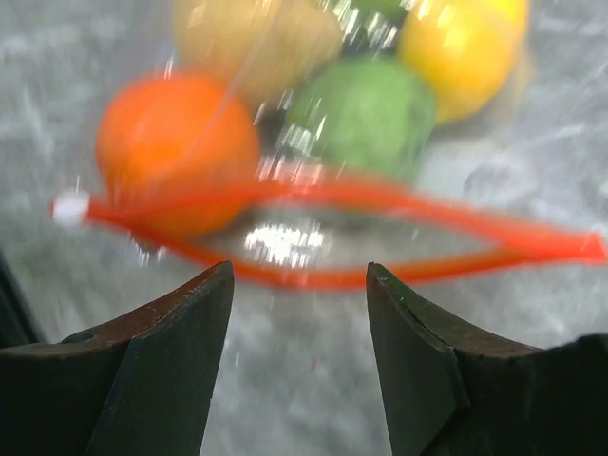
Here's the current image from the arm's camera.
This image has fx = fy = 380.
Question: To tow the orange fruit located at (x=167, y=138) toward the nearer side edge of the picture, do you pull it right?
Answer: No.

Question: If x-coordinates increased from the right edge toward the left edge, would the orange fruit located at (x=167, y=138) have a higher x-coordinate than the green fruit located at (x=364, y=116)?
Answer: Yes.

